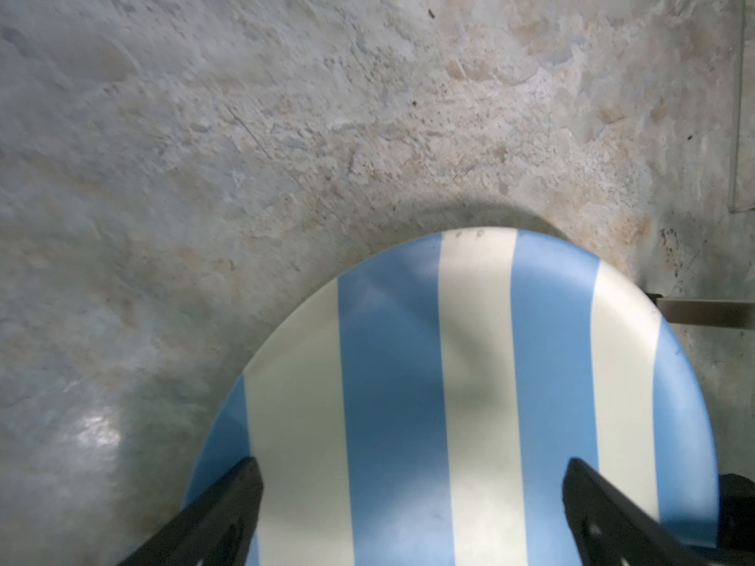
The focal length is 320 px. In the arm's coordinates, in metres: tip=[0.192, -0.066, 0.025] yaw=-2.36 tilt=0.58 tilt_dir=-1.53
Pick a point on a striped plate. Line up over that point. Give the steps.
Striped plate: at (481, 358)
Spot straight below the gripper: (387, 445)
Gap right in the image ≈ 0.037 m
Gap up in the image ≈ 0.025 m
Image right, in the arm's axes = (cos(yaw), sin(yaw)) = (cos(-2.36), sin(-2.36)) = (-0.710, -0.704)
Image up, in the arm's axes = (-sin(yaw), cos(yaw)) = (0.704, -0.710)
Move = gap right × image right + gap up × image up = 0.037 × (-0.710, -0.704) + 0.025 × (0.704, -0.710) = (-0.009, -0.044) m
New position = tip + move = (0.192, -0.066) + (-0.009, -0.044) = (0.183, -0.110) m
Distance to move = √((-0.009)² + (-0.044)²) = 0.045 m
Lined up before moving (within 0.02 m)? 0.045 ≥ 0.02, so no
